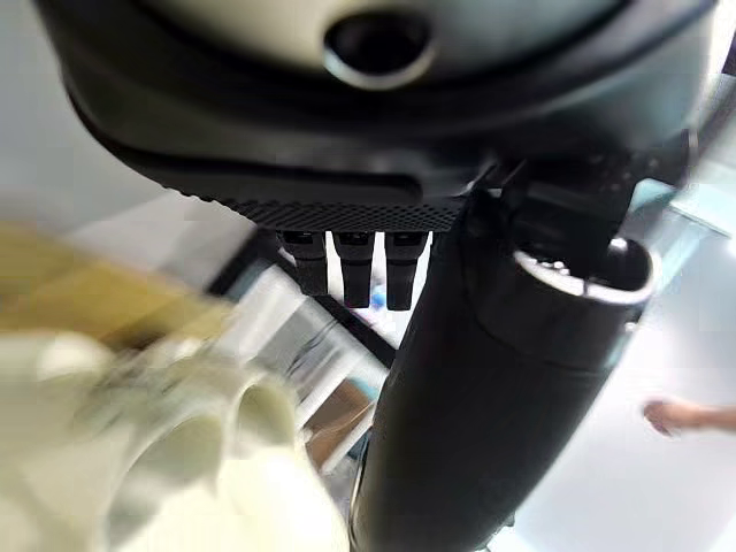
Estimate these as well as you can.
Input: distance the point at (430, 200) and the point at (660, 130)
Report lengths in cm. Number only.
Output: 3.3
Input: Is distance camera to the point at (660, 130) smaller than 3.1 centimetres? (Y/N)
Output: N.
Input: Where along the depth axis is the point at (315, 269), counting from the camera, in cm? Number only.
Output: 16.0
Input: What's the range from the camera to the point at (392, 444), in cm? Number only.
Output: 7.6
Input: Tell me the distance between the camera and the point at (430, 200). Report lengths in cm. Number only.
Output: 6.3
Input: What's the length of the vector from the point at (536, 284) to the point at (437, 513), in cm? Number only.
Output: 5.9
